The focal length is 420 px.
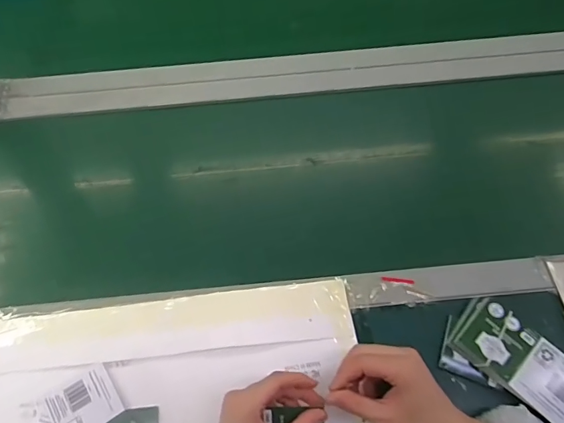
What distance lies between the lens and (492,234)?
1.98m

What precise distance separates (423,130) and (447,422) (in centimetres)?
145.7

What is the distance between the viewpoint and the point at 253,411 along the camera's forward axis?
38.5 cm

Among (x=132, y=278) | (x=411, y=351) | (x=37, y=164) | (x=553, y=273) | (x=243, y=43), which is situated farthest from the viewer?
(x=132, y=278)

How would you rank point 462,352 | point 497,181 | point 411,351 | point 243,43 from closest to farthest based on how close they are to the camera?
point 411,351 < point 462,352 < point 243,43 < point 497,181

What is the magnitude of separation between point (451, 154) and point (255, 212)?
1213mm

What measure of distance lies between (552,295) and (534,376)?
0.11 m

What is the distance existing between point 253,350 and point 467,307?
0.26 metres

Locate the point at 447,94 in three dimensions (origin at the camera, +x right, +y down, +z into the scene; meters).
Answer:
(0.571, -0.407, 1.506)

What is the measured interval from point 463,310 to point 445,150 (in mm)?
1404

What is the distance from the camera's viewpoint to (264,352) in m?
0.47

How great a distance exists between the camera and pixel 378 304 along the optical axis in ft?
1.65

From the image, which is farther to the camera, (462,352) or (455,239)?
(455,239)

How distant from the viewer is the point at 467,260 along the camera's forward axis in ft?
6.78

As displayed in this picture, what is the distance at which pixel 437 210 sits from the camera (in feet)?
6.67

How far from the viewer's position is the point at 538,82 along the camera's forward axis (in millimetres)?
1209

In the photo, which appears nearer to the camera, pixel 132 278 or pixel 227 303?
pixel 227 303

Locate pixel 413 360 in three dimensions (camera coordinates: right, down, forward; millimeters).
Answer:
(122, 140, 394)

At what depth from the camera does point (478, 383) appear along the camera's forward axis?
46.5 centimetres

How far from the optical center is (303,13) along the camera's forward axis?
695 mm

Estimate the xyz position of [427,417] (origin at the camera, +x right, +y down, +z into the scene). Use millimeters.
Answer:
(131, 187, 381)

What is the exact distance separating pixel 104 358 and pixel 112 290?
0.62 meters

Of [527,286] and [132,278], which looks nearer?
[527,286]
